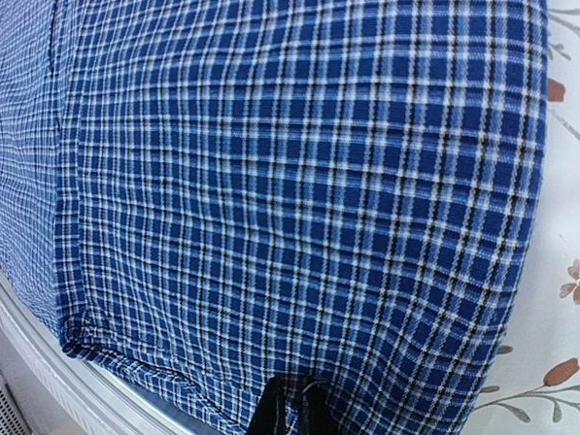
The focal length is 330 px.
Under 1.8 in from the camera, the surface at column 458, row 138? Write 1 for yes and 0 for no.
0

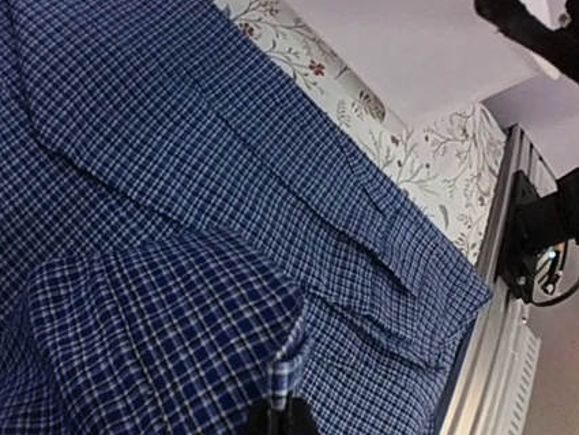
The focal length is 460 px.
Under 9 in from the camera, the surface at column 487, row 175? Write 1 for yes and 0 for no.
0

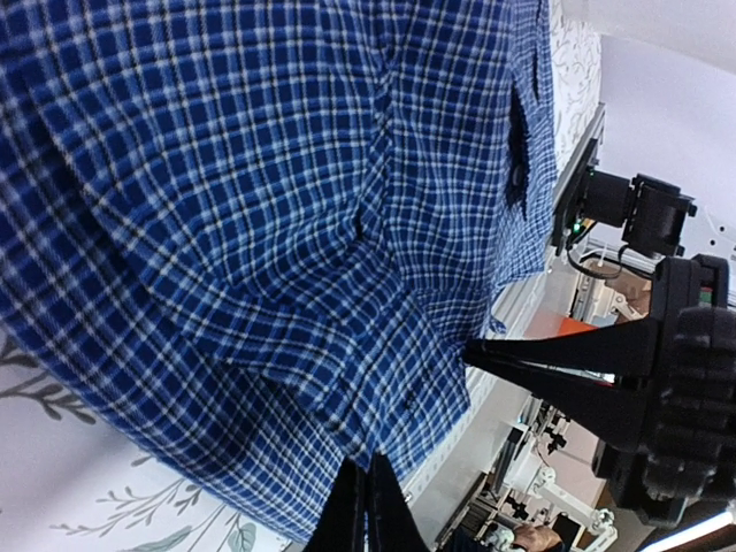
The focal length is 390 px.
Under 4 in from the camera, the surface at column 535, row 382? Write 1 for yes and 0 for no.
0

